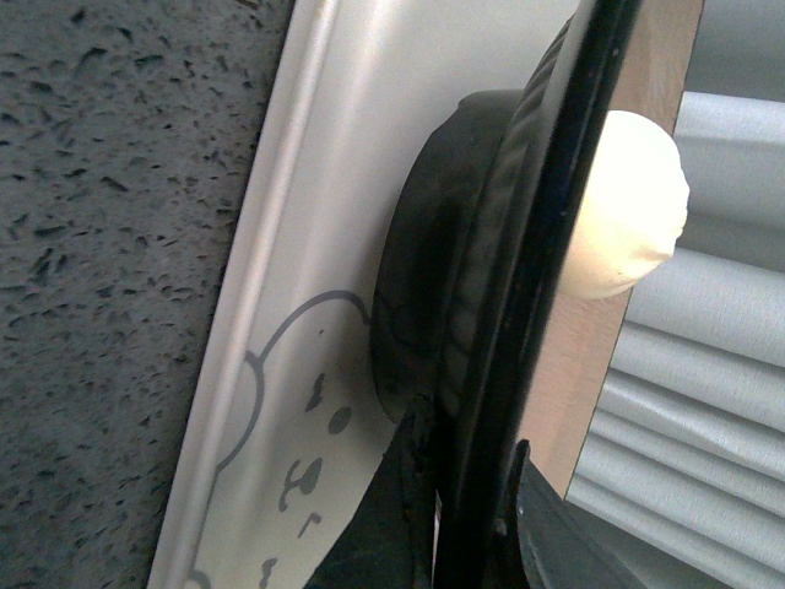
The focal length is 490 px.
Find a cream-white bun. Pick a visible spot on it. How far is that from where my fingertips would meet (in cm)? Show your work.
Where the fingertips would meet: at (431, 410), depth ≈ 10.0 cm
Cream-white bun: at (633, 207), depth ≈ 12.1 cm
Forward = object depth - fingertip depth = 12.1 - 10.0 = 2.1 cm
Right of the fingertips ≈ 5.2 cm
Down from the fingertips ≈ -4.6 cm
Straight-line distance = sqrt(forward^2 + right^2 + down^2) = sqrt(2.1^2 + 5.2^2 + (-4.6)^2) = 7.3 cm
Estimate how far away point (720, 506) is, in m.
0.323
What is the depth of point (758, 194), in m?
0.329
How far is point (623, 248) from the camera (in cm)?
12.4
